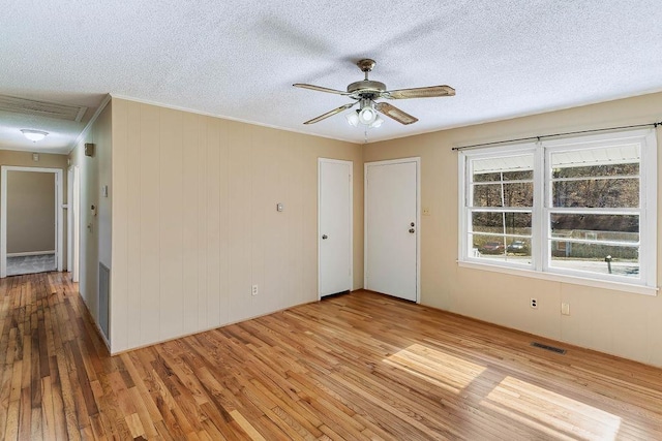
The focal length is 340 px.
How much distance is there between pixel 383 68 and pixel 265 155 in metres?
2.16

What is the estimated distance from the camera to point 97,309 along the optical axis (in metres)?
3.80

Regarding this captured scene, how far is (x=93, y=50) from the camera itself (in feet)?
7.25

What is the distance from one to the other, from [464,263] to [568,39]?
2750mm

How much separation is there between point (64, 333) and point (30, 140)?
3.54 meters

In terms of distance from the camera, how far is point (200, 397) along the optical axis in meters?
2.47

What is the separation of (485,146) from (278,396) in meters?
3.45

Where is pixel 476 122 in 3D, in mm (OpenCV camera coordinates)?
(1726, -1167, 4027)

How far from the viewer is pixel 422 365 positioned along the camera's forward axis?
9.74 feet

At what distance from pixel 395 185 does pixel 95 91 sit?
3.69m

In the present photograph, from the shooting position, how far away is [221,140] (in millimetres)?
3848

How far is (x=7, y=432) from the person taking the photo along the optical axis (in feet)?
6.84

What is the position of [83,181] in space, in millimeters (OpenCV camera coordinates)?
(-3462, -549, 4738)

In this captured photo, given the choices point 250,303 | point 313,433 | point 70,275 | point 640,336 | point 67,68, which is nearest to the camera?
point 313,433

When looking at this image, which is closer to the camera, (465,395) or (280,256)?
(465,395)

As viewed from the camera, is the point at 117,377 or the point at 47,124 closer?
the point at 117,377

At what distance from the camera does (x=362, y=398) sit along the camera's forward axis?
2463 millimetres

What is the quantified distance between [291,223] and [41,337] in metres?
2.94

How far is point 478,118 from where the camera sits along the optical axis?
12.6 ft

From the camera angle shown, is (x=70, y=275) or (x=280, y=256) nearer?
(x=280, y=256)

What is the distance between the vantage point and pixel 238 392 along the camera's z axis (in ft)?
8.29

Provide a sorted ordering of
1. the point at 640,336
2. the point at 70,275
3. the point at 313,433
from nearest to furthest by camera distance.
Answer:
1. the point at 313,433
2. the point at 640,336
3. the point at 70,275

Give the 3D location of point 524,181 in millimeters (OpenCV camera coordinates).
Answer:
(2180, -442, 3811)
